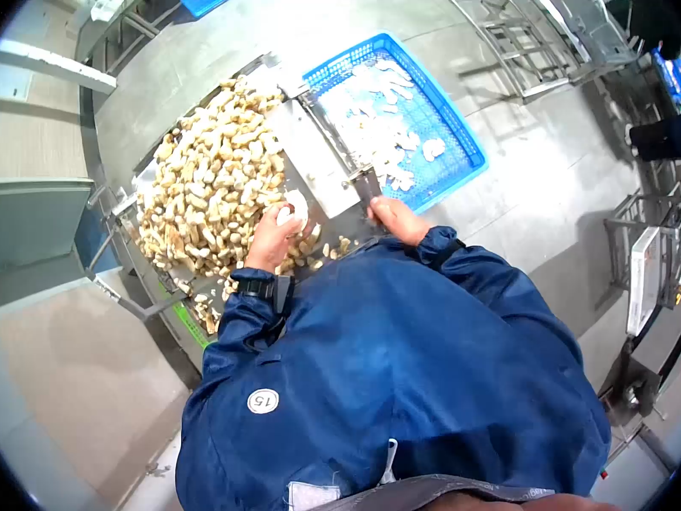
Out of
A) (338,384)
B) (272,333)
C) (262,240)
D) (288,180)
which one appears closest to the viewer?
(338,384)

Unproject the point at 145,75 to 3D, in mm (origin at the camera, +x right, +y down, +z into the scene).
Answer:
(-1360, -1225, 1090)

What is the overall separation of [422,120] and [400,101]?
101mm

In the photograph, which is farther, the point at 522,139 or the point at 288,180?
the point at 522,139

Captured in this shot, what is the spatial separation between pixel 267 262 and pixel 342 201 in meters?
0.223

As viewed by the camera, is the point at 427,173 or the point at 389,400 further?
the point at 427,173

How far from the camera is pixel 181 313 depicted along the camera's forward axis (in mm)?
811

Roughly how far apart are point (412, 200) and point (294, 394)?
2.392 ft

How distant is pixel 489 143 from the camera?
1.215 meters

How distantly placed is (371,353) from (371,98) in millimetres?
809

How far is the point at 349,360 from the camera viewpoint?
215mm

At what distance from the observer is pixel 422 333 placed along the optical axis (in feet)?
0.691

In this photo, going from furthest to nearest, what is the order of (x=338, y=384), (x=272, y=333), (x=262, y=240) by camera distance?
1. (x=262, y=240)
2. (x=272, y=333)
3. (x=338, y=384)

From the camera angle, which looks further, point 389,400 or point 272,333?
point 272,333

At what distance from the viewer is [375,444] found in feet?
0.495

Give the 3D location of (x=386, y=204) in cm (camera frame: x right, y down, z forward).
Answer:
(8.2, -9.1, 46.0)

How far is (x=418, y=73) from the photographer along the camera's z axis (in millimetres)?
677

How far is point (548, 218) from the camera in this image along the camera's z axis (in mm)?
1197

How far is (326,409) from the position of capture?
187 millimetres

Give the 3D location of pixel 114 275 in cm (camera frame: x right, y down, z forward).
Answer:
(-136.9, 13.8, 114.4)

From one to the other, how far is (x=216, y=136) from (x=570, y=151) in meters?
2.011

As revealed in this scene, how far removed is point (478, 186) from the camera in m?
1.282

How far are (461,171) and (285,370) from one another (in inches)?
31.94
